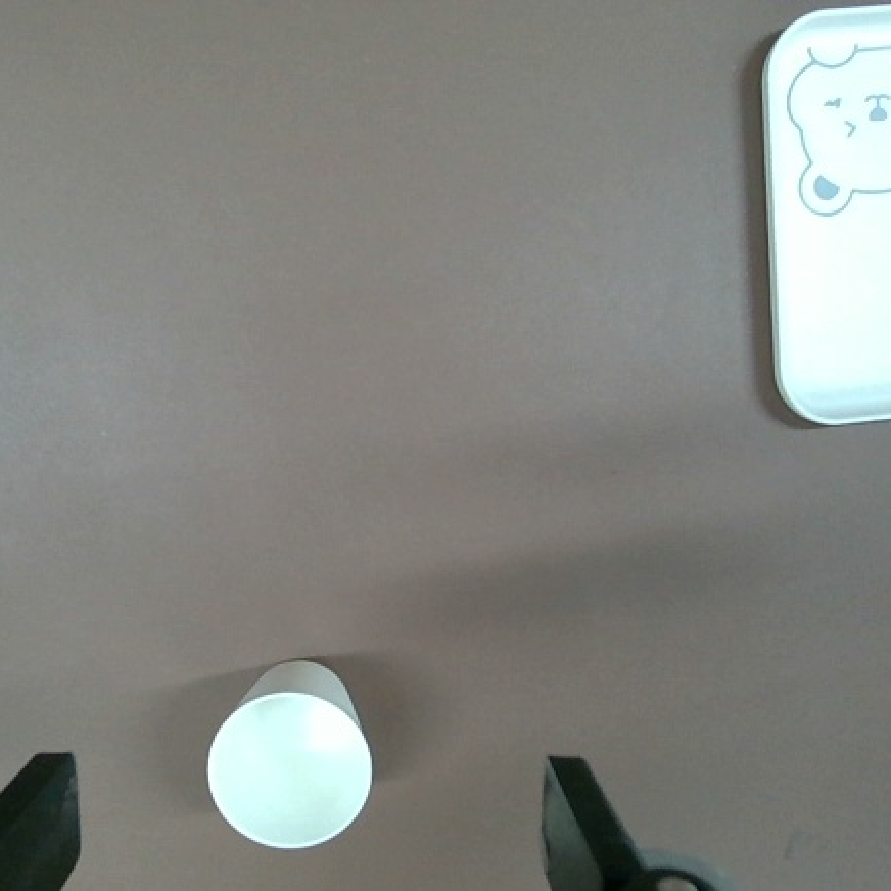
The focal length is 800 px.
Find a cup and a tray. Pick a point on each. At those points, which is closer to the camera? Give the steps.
Cup: at (293, 755), depth ≈ 37.6 cm
Tray: at (881, 97), depth ≈ 43.5 cm
Comparison: 37.6 < 43.5
Closer to the camera: cup
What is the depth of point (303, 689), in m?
0.38
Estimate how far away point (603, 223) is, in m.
0.43
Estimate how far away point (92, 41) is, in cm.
41.0
